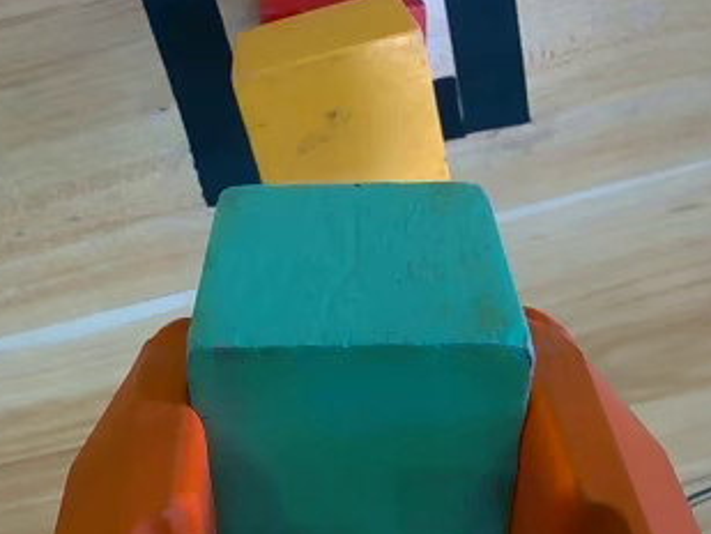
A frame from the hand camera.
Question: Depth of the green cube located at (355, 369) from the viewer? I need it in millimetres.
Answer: 107

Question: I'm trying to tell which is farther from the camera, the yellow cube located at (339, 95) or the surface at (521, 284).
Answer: surface at (521, 284)

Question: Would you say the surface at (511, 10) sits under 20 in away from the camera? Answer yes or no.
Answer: yes

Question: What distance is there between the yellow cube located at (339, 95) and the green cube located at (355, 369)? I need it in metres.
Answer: 0.092

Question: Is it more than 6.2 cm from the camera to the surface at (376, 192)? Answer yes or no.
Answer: yes

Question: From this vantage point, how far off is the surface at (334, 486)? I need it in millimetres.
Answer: 116

